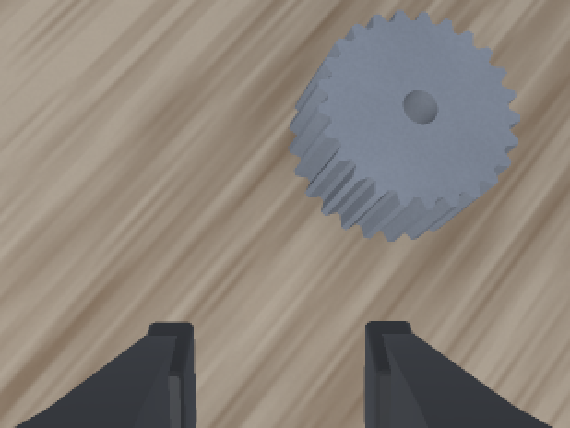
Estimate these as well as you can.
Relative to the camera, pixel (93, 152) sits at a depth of 233 mm.
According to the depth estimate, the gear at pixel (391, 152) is 224 mm from the camera.
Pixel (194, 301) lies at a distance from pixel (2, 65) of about 61 mm.
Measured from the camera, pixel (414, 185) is 223 mm away.
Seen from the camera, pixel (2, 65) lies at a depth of 234 mm.
